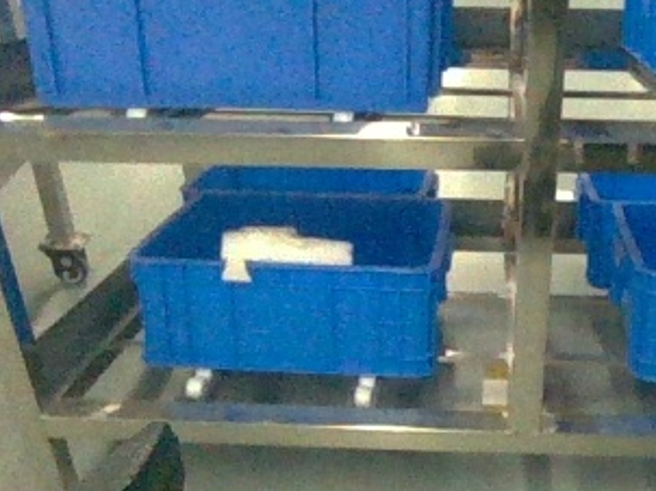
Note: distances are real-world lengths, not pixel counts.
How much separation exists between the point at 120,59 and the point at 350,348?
18.97 inches

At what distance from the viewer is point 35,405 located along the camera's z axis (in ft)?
3.96

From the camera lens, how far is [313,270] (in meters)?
1.19

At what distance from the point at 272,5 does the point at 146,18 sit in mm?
139

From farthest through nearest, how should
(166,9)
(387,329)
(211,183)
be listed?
(211,183), (387,329), (166,9)

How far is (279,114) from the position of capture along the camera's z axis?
1029 millimetres

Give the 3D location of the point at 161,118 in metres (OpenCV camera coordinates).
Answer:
(-0.182, -0.143, 1.029)

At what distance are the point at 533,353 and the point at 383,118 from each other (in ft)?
1.08

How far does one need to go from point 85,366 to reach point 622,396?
80.4 cm

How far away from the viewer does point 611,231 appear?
1.37 metres

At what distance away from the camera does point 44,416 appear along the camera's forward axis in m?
1.22

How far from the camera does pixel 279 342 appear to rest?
123.9cm

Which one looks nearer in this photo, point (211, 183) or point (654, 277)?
point (654, 277)

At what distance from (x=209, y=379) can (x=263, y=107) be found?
17.92 inches

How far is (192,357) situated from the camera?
1273 millimetres

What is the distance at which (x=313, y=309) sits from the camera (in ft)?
3.96

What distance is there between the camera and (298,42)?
0.96m

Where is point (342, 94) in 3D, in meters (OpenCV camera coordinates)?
(0.017, -0.166, 0.974)

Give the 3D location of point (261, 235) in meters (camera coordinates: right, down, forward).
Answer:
(-0.085, -0.013, 1.209)

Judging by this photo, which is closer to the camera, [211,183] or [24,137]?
[24,137]

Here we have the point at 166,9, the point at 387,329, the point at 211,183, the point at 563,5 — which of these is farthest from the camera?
the point at 211,183

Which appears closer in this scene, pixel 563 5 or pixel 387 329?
pixel 563 5

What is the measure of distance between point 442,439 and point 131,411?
40.9cm
